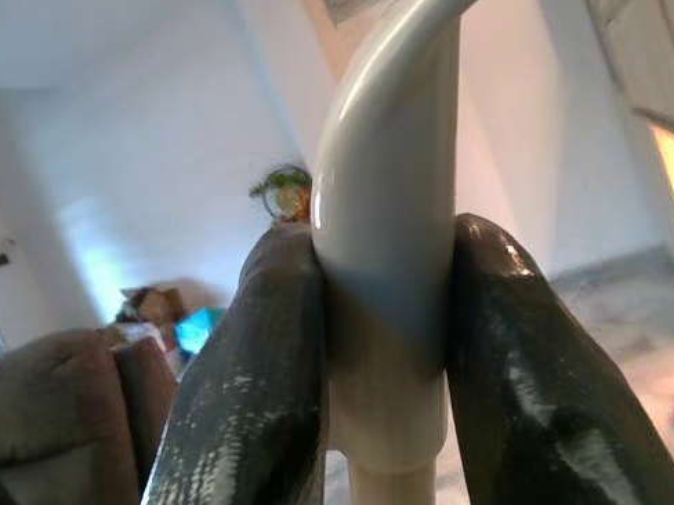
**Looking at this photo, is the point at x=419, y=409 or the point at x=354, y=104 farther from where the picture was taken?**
Between the point at x=419, y=409 and the point at x=354, y=104, the more distant from the lens is the point at x=419, y=409.

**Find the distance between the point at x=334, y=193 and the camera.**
From where the picture was taken, the point at x=334, y=193 is about 0.077m away.

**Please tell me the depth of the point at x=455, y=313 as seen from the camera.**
Looking through the camera, the point at x=455, y=313 is about 0.081m away.

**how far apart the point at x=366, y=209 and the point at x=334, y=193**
distance from the point at x=366, y=209 to the point at x=334, y=193 is roughly 0.005m

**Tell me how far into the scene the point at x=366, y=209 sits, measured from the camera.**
The camera depth at the point at x=366, y=209 is 0.075m.

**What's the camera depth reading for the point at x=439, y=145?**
The estimated depth of the point at x=439, y=145 from the camera is 0.075m.

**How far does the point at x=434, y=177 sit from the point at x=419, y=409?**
distance from the point at x=419, y=409 to the point at x=434, y=177 is roughly 0.041m

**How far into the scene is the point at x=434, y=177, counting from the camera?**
The camera is separated from the point at x=434, y=177 by 0.076m.

